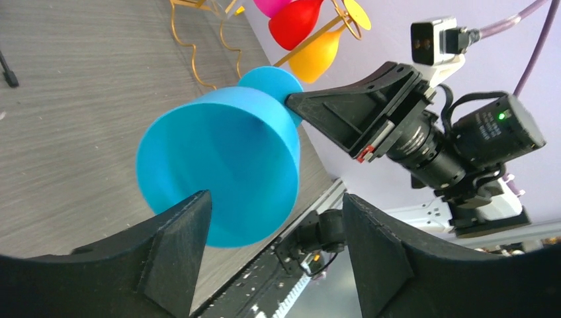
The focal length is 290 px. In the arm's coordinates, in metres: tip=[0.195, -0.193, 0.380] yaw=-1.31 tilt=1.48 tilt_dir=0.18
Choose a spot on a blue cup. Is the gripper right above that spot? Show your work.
Blue cup: at (219, 146)
Spot straight below the gripper: (85, 282)
Error right in the picture ≈ -0.008 m (measured parallel to the ground, though from here the point appears right of the landing spot)
Error up in the picture ≈ 0.054 m
Picture right, in the arm's axes = (cos(yaw), sin(yaw)) = (cos(-1.31), sin(-1.31)) = (0.258, -0.966)
Picture up, in the arm's axes = (-sin(yaw), cos(yaw)) = (0.966, 0.258)
Move = error right × picture right + error up × picture up = -0.008 × (0.258, -0.966) + 0.054 × (0.966, 0.258) = (0.050, 0.022) m
New position = tip + move = (0.195, -0.193) + (0.050, 0.022) = (0.245, -0.171) m
Distance to move = √(0.050² + 0.022²) = 0.055 m
Lined up (within 0.02 m)? 0.055 ≥ 0.02, so no
